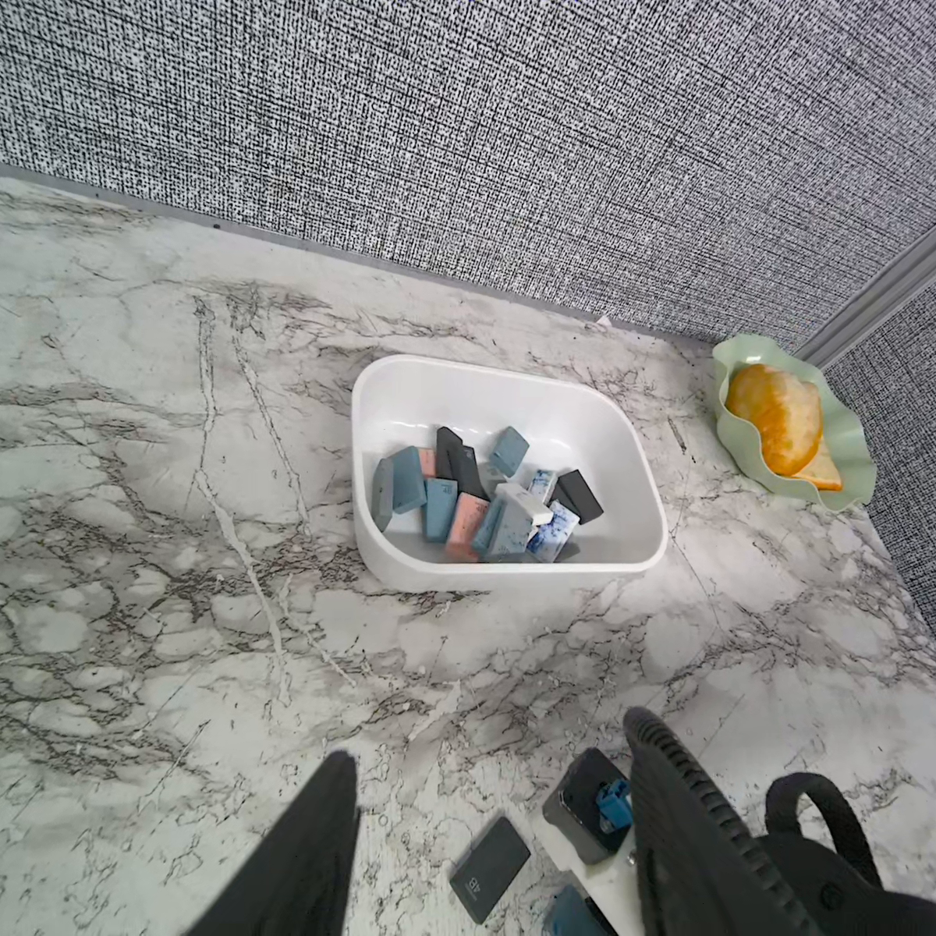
L/R of the white storage box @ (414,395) w.r.t. gripper:
left
the white storage box depth (from camera):
0.408 m
EE-frame delta to the black eraser @ (487,872):
0.001 m to the right, 0.232 m down, 0.107 m forward
